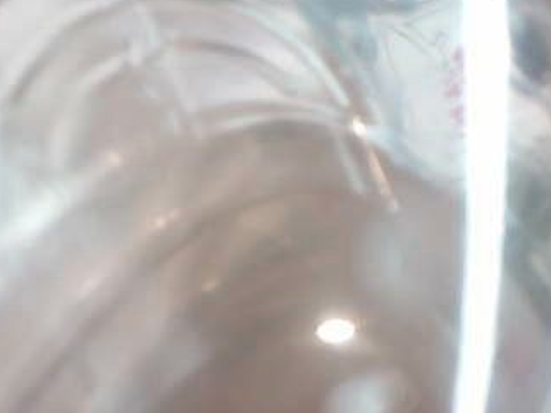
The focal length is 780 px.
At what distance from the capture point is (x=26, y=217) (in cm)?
20.6

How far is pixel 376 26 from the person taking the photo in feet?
0.996

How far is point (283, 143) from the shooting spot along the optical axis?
0.846ft

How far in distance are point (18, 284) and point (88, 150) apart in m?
0.038

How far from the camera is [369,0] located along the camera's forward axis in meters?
0.303

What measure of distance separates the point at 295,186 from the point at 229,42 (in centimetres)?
5.1

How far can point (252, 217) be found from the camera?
0.241m

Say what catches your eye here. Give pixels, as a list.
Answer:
- mineral water bottle (248,159)

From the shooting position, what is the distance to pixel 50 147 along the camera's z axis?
21.0 centimetres

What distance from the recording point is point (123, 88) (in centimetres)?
22.3

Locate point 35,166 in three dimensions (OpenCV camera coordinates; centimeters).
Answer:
(-6.0, -1.1, 20.8)

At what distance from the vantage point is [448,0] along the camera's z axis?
1.141ft

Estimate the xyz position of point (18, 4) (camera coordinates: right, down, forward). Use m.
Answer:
(-0.065, -0.052, 0.206)

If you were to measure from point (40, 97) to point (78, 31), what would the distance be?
0.021 meters

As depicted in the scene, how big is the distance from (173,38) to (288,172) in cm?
5.7
